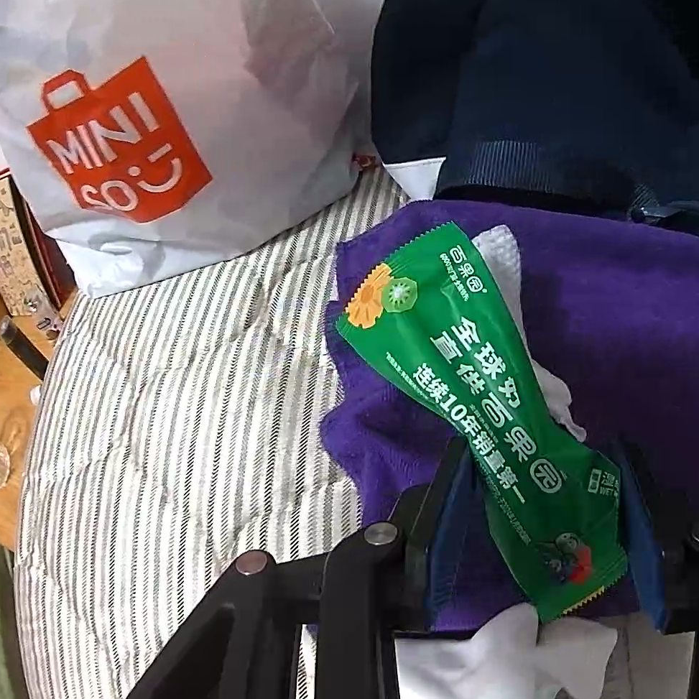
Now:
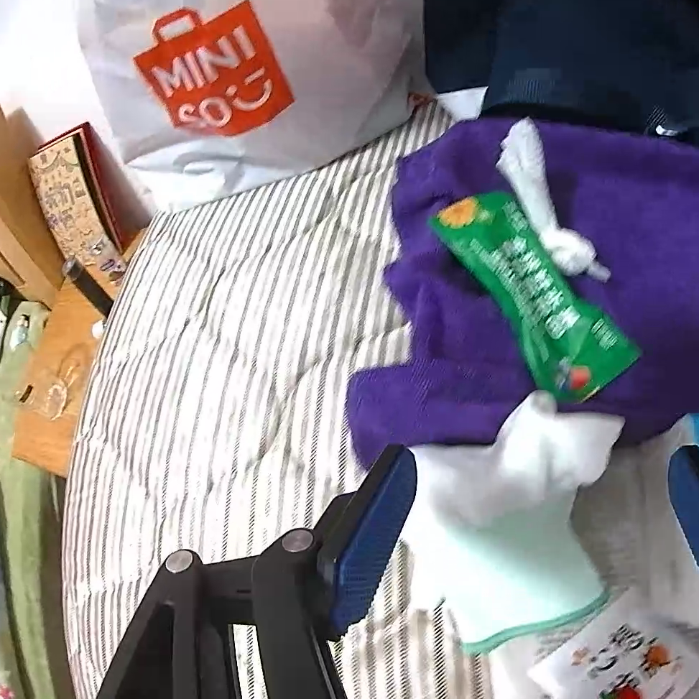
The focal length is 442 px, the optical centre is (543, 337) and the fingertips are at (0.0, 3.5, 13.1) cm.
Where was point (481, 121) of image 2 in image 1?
[437, 202]
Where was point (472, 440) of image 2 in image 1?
[442, 631]
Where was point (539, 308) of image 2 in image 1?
[510, 457]
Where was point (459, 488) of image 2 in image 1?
out of view
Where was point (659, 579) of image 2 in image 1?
out of view
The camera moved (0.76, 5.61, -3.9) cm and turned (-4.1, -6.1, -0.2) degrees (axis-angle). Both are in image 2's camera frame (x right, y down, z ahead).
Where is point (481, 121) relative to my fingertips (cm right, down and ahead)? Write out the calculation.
Same point in image 1: (437, 202)
Lens distortion: too large to triangulate
Depth ≈ 27.3 cm
Right of the camera ≈ -4.2 cm
Down from the camera ≈ -14.7 cm
From the fingertips = (right, down, depth) - fingertips = (-4.2, -14.7, 27.3) - (0.0, 3.5, 13.1) = (-4.2, -18.2, 14.2) cm
Between the fingers? no
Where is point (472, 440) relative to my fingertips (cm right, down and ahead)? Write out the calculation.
Same point in image 1: (442, 631)
Lens distortion: too large to triangulate
Depth ≈ 18.2 cm
Right of the camera ≈ -3.0 cm
Down from the camera ≈ 4.4 cm
From the fingertips = (right, down, depth) - fingertips = (-3.0, 4.4, 18.2) - (0.0, 3.5, 13.1) = (-3.0, 0.9, 5.1) cm
Between the fingers? no
